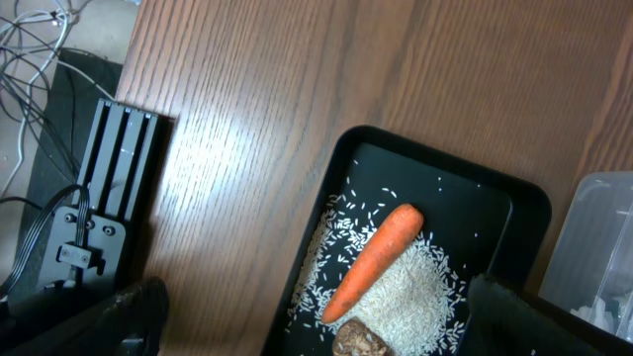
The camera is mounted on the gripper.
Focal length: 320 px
Depth reading at the black tray at (435,168)?
298 mm
How far apart are the spot at pixel (399,20) and the black tray at (435,168) in real space, point to point?
141 mm
What distance is the carrot at (375,261) from the camera at?
283 mm
How much distance separates the camera from the spot at pixel (596,294)?
246 mm
Say whether the spot at pixel (137,177) is located less than 200 mm from the camera that shot this. (yes/no)
No
From this vantage point, how far off is the spot at pixel (445,206)?
299 mm
How much distance separates the camera from the spot at pixel (399,20)?
294 mm
